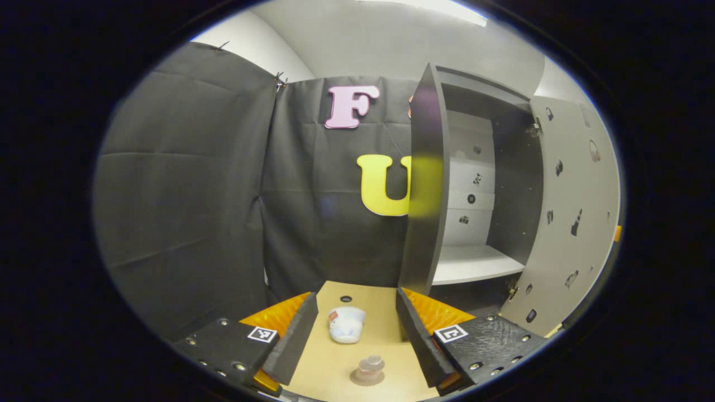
pixel (297, 264) depth value (cm): 90
pixel (353, 126) depth value (cm): 84
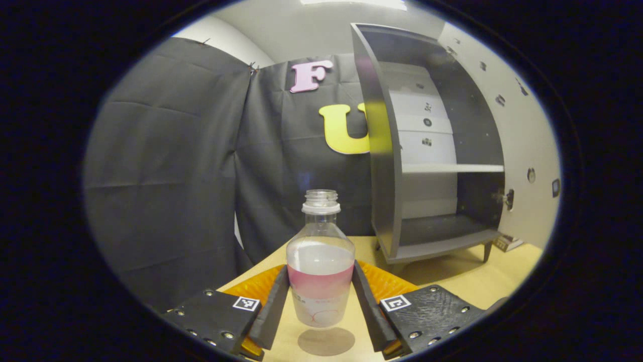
pixel (351, 110) depth value (cm): 75
pixel (200, 274) depth value (cm): 51
